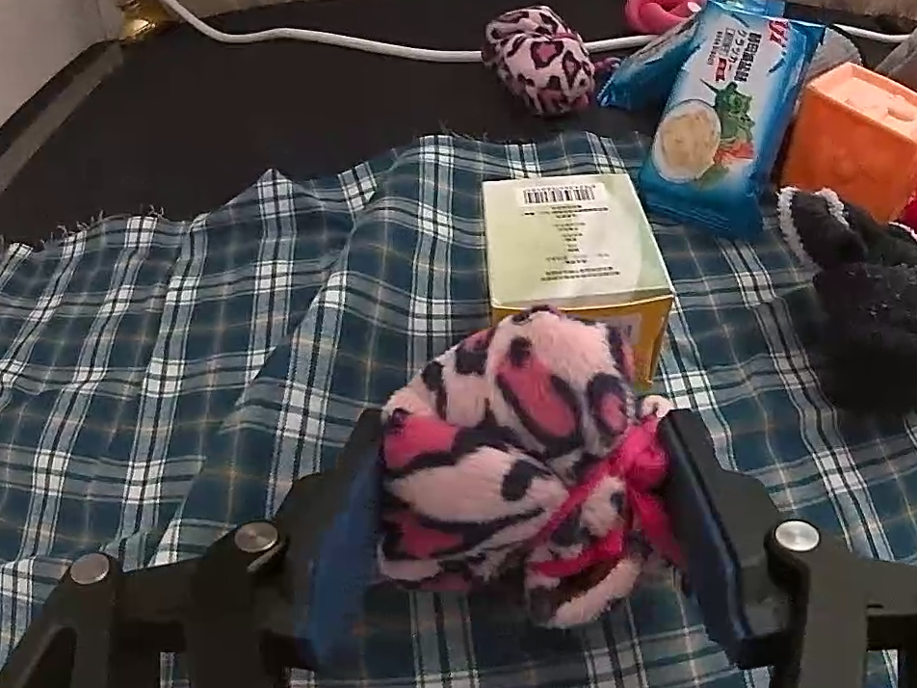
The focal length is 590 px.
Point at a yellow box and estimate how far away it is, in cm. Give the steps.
Pixel: (570, 247)
Edge pixels: (489, 292), (668, 274)
Size in the image = sqrt((668 - 489)**2 + (292 - 274)**2) = 180 px
Physical size ~ 4.5 cm
Depth = focal length * physical size / size in the image = 590 * 4.5 / 180 = 14.8 cm
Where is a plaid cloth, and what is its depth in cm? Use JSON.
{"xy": [38, 407], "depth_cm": 15.0}
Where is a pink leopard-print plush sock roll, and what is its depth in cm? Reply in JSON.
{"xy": [520, 457], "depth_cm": 9.7}
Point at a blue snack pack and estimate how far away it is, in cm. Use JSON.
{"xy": [730, 115], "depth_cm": 21.4}
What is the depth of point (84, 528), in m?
0.13
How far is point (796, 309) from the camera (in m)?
0.19
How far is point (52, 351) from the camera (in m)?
0.17
